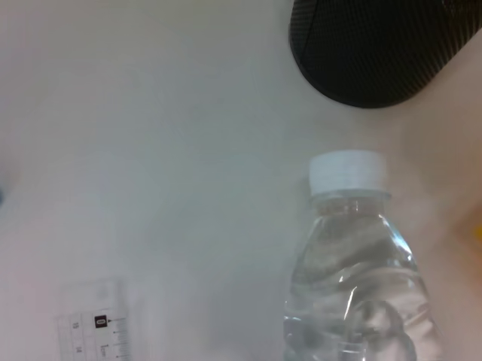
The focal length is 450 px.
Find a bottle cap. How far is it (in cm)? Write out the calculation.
Position in the image: (342, 169)
Edges: (310, 173), (386, 170)
Size in the image = sqrt((386 - 310)^2 + (173 - 170)^2) = 76 px
Actual size: about 3.6 cm
Depth = focal length * actual size / size in the image = 450 * 3.6 / 76 = 21.3 cm
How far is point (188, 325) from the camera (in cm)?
21.0
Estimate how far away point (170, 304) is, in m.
0.211
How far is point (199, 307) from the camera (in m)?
0.211
